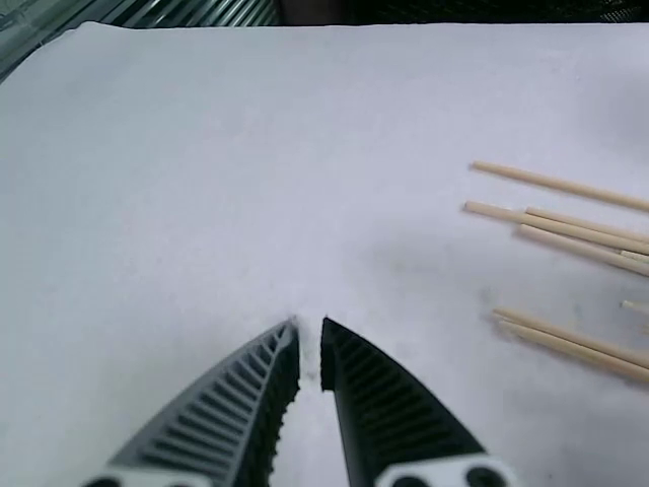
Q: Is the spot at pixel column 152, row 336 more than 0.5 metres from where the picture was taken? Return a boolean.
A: False
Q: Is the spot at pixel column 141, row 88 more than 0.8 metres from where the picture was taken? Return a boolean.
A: False
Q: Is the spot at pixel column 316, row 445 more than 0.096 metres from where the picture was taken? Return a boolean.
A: True
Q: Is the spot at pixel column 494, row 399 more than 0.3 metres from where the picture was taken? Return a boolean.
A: False
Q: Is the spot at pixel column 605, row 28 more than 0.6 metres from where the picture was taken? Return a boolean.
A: False
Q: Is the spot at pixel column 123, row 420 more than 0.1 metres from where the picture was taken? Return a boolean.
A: True
